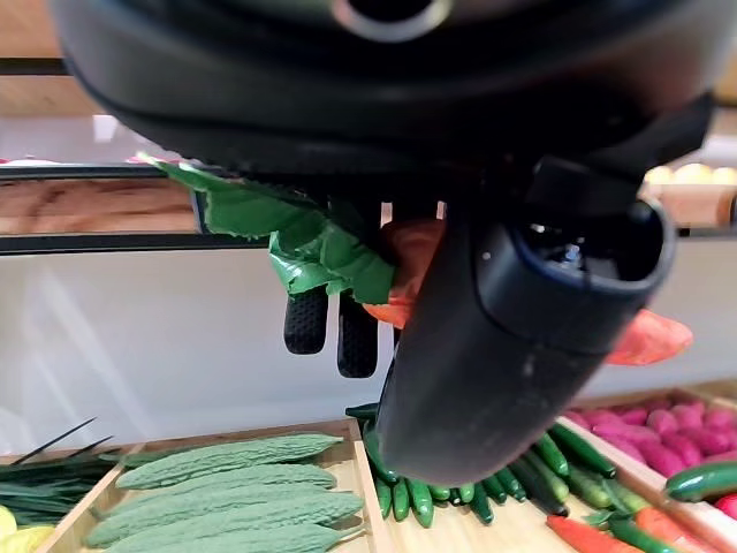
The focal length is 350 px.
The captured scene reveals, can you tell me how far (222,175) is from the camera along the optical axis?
0.086 metres

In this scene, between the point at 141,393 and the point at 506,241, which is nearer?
the point at 506,241

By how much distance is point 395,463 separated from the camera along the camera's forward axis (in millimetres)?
86

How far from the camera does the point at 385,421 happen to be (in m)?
0.084

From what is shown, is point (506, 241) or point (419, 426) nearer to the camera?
point (506, 241)

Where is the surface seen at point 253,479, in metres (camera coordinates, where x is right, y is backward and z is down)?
(-0.195, -0.522, 0.281)

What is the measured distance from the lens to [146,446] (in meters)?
0.625

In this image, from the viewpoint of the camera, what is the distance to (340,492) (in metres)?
0.490

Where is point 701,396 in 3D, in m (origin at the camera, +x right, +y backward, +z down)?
(0.664, -0.731, 0.221)

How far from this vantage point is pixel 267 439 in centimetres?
57.7

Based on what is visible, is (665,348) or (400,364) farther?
(665,348)

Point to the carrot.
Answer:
(653, 336)

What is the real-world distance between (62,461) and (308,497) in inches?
17.20

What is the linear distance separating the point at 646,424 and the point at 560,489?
10.36 inches

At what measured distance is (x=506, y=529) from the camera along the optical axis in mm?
464

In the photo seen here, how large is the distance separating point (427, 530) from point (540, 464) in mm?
208

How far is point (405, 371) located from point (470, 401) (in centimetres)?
1.5

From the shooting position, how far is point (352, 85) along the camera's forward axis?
42mm
